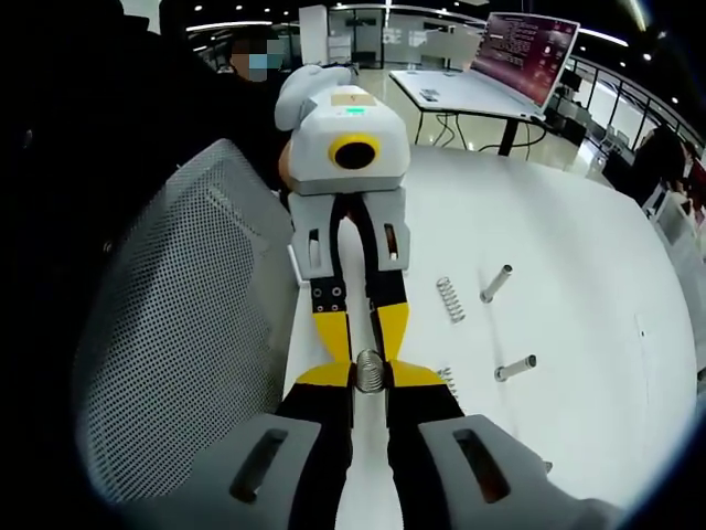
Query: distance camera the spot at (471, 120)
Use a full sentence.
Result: In camera coordinates, the spot at (471, 120) has a depth of 253.3 cm.
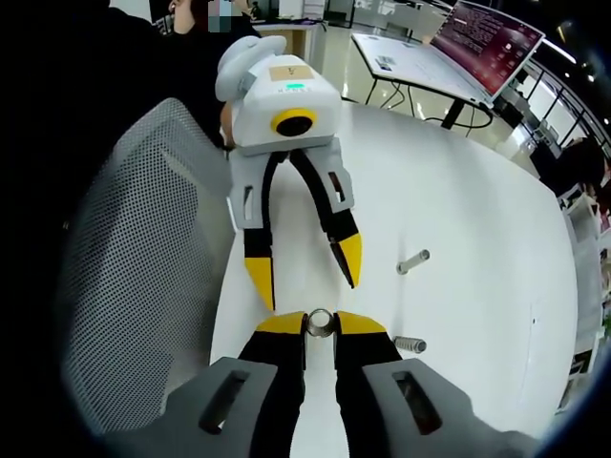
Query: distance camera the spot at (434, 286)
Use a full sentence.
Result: In camera coordinates, the spot at (434, 286) has a depth of 22.5 cm.
